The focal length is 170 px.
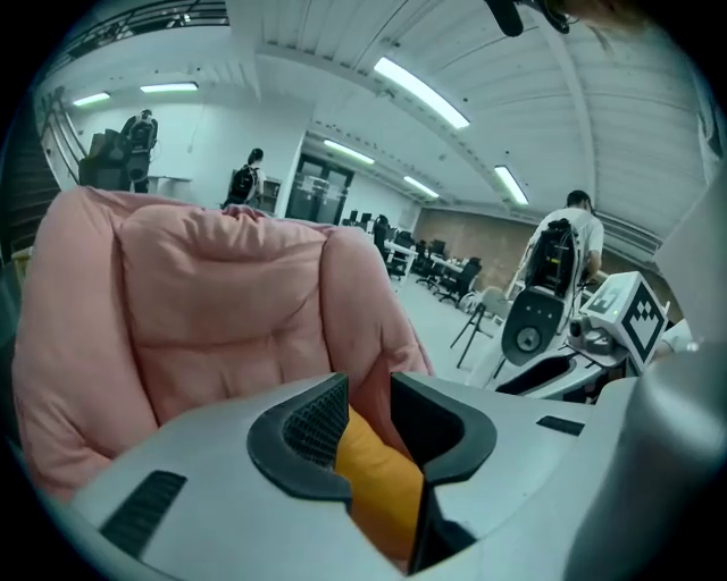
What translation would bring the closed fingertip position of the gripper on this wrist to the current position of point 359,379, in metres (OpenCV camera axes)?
(-0.023, 0.146, 0.241)

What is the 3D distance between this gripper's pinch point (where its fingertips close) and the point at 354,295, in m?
0.259

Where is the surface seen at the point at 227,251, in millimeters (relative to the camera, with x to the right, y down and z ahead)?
(-205, -55, 212)

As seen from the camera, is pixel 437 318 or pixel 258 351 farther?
pixel 437 318

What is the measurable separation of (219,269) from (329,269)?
0.214m

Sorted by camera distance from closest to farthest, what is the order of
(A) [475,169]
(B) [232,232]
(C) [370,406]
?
(B) [232,232]
(C) [370,406]
(A) [475,169]

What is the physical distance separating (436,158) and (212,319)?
426.0 cm

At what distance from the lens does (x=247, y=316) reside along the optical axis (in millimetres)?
243

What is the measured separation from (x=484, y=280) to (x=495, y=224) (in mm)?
1603

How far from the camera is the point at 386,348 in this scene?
1.155 ft

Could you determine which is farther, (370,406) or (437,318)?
(437,318)

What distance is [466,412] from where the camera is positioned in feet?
0.173

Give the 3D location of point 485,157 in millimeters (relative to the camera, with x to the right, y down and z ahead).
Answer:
(2090, -2313, 2222)

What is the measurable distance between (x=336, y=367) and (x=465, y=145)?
142.97 inches

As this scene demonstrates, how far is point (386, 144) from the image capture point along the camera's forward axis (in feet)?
10.071

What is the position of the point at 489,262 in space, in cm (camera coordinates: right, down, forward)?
(315.7, -66.6, 387.8)

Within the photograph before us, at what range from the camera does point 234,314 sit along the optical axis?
0.746 feet

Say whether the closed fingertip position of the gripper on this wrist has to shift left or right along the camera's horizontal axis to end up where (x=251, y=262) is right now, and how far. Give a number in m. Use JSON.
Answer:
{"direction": "left", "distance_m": 0.189}

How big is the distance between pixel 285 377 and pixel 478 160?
4006 mm

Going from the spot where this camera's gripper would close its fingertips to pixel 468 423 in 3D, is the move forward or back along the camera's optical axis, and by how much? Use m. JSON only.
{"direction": "back", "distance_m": 0.063}

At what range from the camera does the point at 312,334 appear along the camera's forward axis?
0.342 metres

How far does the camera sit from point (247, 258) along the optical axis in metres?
0.235

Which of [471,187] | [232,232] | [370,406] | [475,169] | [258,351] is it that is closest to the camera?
[232,232]

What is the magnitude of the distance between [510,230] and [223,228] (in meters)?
5.227

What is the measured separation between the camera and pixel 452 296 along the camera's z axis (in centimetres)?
372.6

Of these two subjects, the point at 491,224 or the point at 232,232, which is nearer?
the point at 232,232

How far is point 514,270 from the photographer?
3.325 m
